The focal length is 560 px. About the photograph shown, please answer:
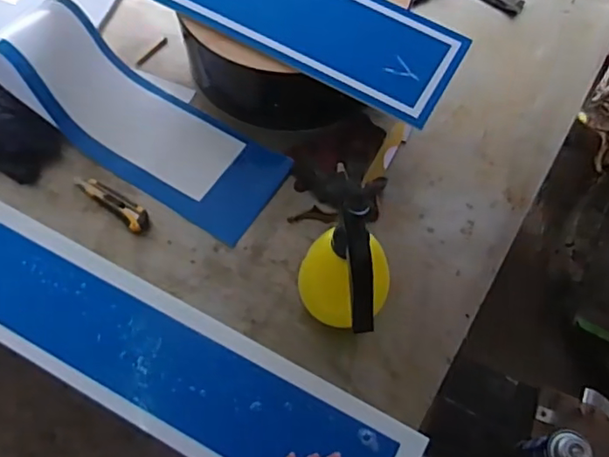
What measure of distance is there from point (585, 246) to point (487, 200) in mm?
805

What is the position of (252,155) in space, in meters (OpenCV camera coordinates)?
(-0.095, -0.130, 1.034)

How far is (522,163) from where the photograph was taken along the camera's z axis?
103.3 cm

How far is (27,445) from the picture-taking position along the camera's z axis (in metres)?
1.467

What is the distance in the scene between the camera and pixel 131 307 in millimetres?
909

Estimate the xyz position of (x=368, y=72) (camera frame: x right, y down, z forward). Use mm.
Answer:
(105, -254, 954)

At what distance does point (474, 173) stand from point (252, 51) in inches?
17.55

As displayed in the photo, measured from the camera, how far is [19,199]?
1.011 metres

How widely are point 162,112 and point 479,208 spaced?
0.593 m

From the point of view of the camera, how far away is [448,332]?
0.901m

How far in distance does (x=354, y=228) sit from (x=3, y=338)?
599mm

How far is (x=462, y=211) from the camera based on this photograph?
3.311ft

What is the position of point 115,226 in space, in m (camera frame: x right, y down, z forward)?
(-0.328, -0.002, 0.980)

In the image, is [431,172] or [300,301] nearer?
[300,301]

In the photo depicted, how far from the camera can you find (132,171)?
1.017 metres

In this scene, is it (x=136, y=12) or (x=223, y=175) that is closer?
(x=223, y=175)

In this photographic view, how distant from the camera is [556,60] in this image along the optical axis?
1.096 meters

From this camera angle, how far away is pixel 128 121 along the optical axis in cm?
102.7

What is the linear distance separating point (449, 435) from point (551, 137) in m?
0.570

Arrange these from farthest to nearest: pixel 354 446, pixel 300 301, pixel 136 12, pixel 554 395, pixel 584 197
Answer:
pixel 584 197 → pixel 136 12 → pixel 554 395 → pixel 300 301 → pixel 354 446

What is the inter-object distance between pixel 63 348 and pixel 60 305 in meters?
0.075

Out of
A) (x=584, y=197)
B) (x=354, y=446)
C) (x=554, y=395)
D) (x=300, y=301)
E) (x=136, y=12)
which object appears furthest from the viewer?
(x=584, y=197)

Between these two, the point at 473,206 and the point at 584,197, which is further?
the point at 584,197
